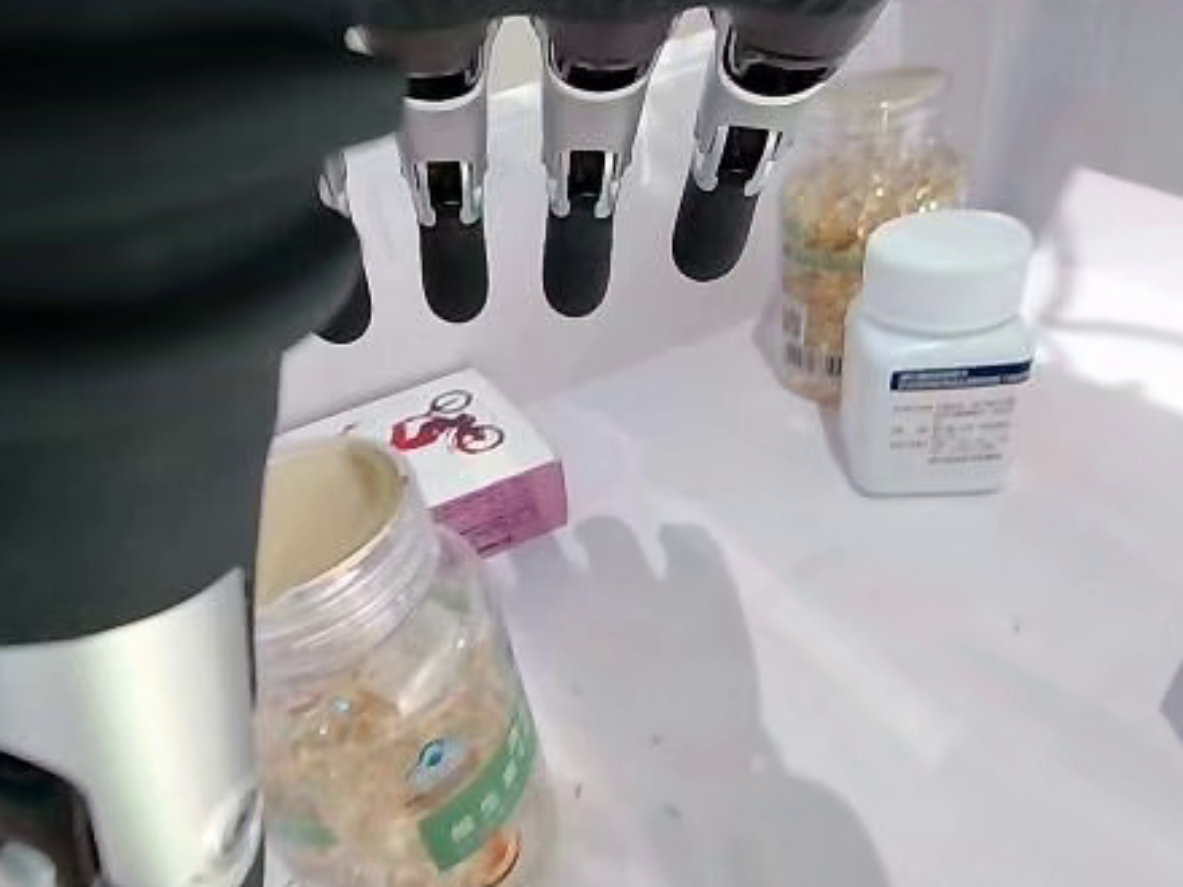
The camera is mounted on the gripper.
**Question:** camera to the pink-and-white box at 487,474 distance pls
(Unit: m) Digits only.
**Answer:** 0.239

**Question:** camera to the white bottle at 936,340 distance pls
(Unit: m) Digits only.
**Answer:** 0.212

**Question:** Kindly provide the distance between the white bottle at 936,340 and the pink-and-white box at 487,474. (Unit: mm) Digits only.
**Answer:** 125

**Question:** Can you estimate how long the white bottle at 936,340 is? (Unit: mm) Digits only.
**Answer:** 76

